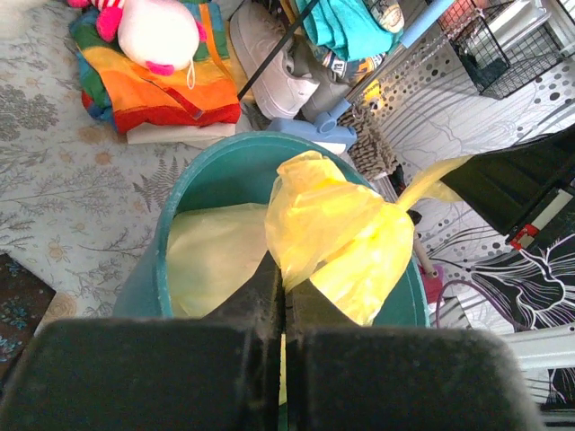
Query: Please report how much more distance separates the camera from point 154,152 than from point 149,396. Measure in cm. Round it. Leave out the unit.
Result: 50
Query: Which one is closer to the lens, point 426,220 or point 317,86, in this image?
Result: point 317,86
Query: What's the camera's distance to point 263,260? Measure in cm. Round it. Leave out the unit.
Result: 13
